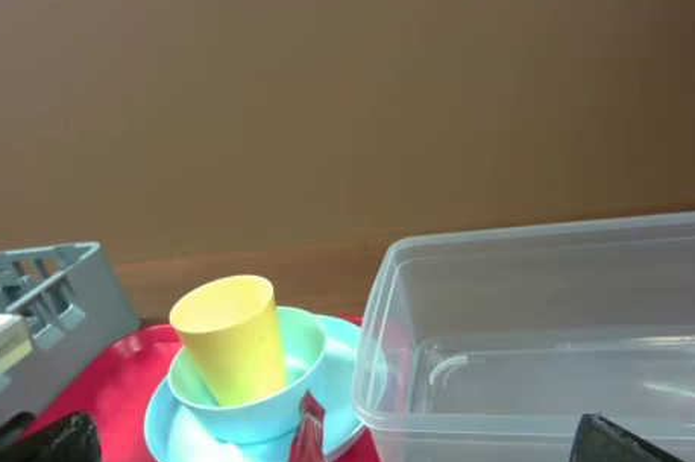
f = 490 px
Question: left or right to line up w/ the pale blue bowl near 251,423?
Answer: left

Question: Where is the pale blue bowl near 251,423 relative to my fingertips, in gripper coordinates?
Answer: left by 5.5 cm; down by 15.9 cm; forward by 17.1 cm

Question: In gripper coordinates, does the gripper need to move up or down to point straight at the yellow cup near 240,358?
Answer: down

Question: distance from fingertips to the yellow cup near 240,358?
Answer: about 24.7 cm

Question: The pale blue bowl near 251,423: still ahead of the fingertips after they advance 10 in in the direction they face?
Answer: no

